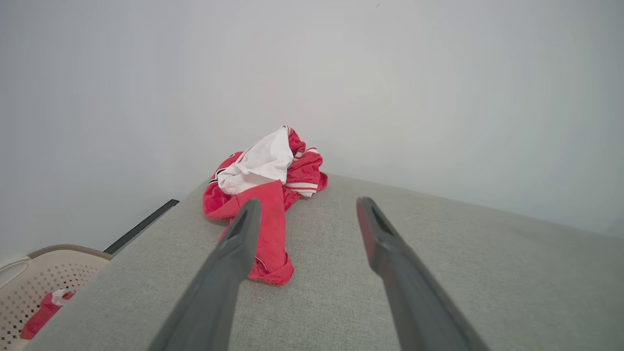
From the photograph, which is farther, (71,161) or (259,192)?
(71,161)

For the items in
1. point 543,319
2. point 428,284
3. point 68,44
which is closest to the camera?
point 428,284

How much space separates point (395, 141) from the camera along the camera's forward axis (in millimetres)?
626

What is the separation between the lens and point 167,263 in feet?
0.924

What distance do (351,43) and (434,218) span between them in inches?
16.34

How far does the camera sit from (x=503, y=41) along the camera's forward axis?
483 mm

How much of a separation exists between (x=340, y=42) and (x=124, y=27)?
1.832 feet

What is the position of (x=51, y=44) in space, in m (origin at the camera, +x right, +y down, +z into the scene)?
(-0.553, -0.268, 0.477)

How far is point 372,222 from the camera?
0.086 meters

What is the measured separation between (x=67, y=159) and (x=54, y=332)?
19.13 inches

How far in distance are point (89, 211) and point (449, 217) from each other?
84.2cm

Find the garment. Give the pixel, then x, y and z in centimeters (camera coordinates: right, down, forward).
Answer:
(266, 194), at (-5.5, 3.2, 30.2)

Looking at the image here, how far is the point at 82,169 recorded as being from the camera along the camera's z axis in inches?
22.37

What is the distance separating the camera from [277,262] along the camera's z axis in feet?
0.857

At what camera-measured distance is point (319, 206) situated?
396mm

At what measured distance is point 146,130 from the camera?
746 mm

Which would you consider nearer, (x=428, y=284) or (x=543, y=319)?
(x=428, y=284)

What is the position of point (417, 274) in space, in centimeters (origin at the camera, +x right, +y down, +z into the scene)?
(2.9, 2.9, 6.5)

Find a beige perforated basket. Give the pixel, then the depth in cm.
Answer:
(46, 278), 49.5 cm
